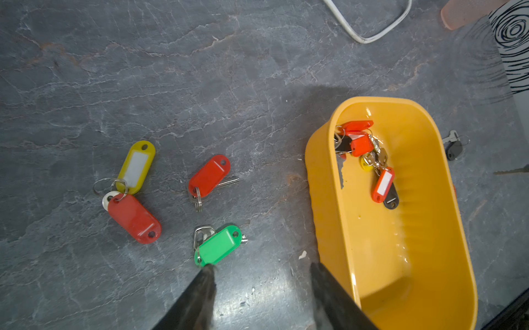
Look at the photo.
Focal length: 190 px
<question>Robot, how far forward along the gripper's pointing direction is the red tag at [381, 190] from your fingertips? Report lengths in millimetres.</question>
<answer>148 millimetres</answer>
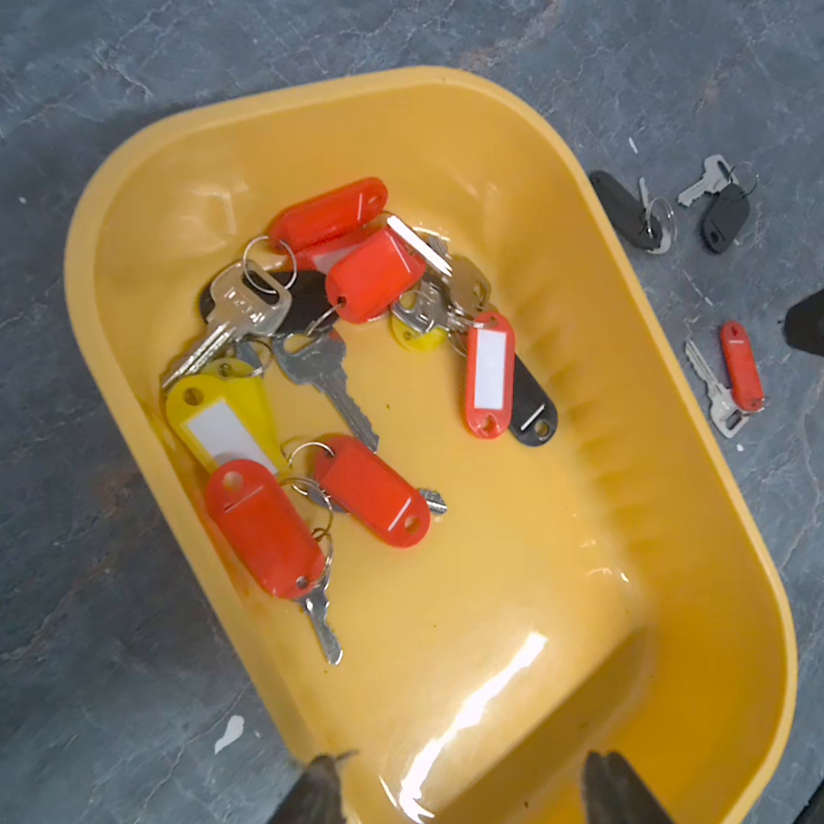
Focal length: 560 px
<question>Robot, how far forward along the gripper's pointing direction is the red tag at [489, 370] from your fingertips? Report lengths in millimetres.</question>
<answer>157 millimetres</answer>
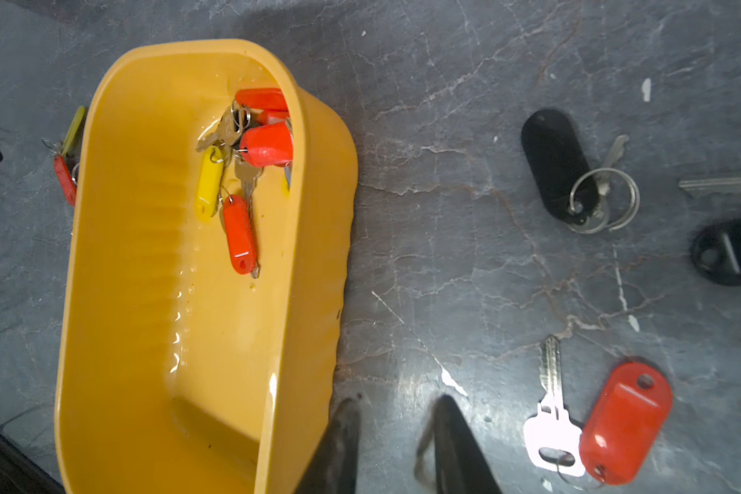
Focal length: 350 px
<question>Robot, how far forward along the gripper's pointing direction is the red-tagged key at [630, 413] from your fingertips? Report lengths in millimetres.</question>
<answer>31 millimetres</answer>
